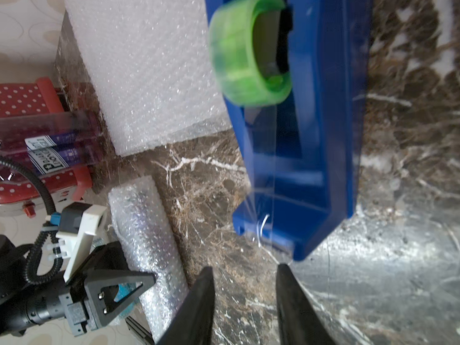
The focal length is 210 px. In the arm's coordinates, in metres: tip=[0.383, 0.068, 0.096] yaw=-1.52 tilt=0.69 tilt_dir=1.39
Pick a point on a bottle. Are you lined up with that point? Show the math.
Bottle: pixel (15, 134)
Spot straight below the gripper: (268, 252)
Offset right in the image ≈ -0.432 m
Offset up in the image ≈ 0.006 m
Image right, in the arm's axes = (cos(yaw), sin(yaw)) = (cos(-1.52), sin(-1.52)) = (0.051, -0.999)
Image up, in the arm's axes = (-sin(yaw), cos(yaw)) = (0.999, 0.051)
Move = offset right * image right + offset up * image up = -0.432 * (0.051, -0.999) + 0.006 * (0.999, 0.051) = (-0.016, 0.432) m
Target = tip + move = (0.383, 0.068) + (-0.016, 0.432) = (0.367, 0.500) m
Distance to move = sqrt((-0.016)^2 + 0.432^2) = 0.432 m
Lined up (within 0.02 m)? 0.432 >= 0.02, so no
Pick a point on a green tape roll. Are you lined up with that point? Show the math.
Green tape roll: pixel (250, 89)
Spot straight below the gripper: (268, 252)
Offset right in the image ≈ -0.008 m
Offset up in the image ≈ 0.076 m
Image right, in the arm's axes = (cos(yaw), sin(yaw)) = (cos(-1.52), sin(-1.52)) = (0.051, -0.999)
Image up, in the arm's axes = (-sin(yaw), cos(yaw)) = (0.999, 0.051)
Move = offset right * image right + offset up * image up = -0.008 * (0.051, -0.999) + 0.076 * (0.999, 0.051) = (0.076, 0.012) m
Target = tip + move = (0.383, 0.068) + (0.076, 0.012) = (0.459, 0.080) m
Distance to move = sqrt(0.076^2 + 0.012^2) = 0.077 m
Lined up (within 0.02 m)? 0.077 >= 0.02, so no
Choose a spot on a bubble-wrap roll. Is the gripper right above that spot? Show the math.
Bubble-wrap roll: pixel (139, 217)
Spot straight below the gripper: (268, 252)
Offset right in the image ≈ -0.216 m
Offset up in the image ≈ -0.082 m (measured parallel to the ground, though from here the point appears above the landing spot)
Image right, in the arm's axes = (cos(yaw), sin(yaw)) = (cos(-1.52), sin(-1.52)) = (0.051, -0.999)
Image up, in the arm's axes = (-sin(yaw), cos(yaw)) = (0.999, 0.051)
Move = offset right * image right + offset up * image up = -0.216 * (0.051, -0.999) + (-0.082) * (0.999, 0.051) = (-0.093, 0.212) m
Target = tip + move = (0.383, 0.068) + (-0.093, 0.212) = (0.290, 0.280) m
Distance to move = sqrt((-0.093)^2 + 0.212^2) = 0.232 m
Lined up (within 0.02 m)? 0.232 >= 0.02, so no
